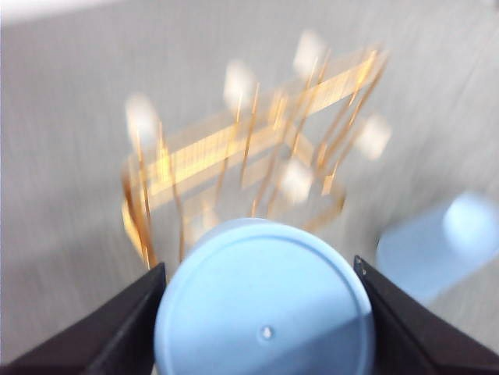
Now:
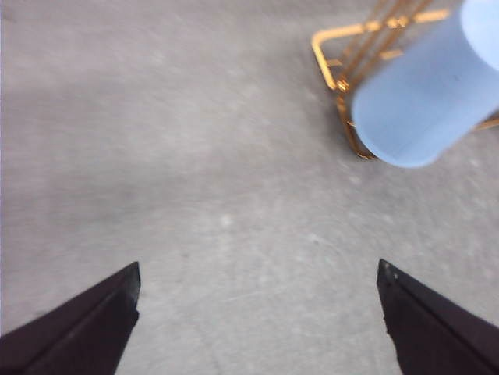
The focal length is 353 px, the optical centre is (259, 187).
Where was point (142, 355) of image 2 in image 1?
out of view
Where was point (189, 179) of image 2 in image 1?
out of view
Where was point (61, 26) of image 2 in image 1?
out of view
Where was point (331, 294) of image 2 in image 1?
out of view
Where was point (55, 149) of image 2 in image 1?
out of view
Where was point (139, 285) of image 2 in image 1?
on the gripper
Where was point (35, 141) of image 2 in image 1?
out of view
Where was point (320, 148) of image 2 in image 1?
hidden
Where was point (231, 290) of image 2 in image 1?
out of view
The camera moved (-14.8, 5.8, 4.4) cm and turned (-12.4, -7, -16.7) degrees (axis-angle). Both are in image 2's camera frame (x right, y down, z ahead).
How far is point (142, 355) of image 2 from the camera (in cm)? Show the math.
Match in image 1: out of view, so can't triangulate
Depth by eye ≈ 26.8 cm
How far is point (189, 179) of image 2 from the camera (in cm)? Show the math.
Match in image 1: out of view, so can't triangulate
Depth by eye ≈ 30.5 cm
